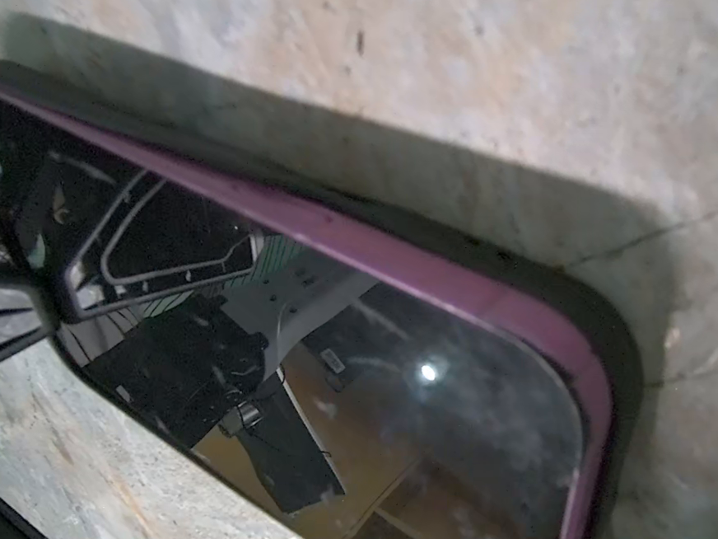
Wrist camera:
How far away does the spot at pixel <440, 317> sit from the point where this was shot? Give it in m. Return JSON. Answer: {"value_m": 0.071}
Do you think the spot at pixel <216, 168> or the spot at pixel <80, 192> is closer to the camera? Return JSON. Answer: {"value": "spot at pixel <216, 168>"}
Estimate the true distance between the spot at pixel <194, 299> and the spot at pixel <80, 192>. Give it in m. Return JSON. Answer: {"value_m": 0.030}
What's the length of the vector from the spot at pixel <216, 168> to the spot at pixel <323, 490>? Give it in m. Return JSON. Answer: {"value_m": 0.056}
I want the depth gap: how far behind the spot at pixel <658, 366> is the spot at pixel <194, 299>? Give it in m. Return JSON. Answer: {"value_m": 0.047}
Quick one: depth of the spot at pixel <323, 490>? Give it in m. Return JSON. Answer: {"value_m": 0.108}
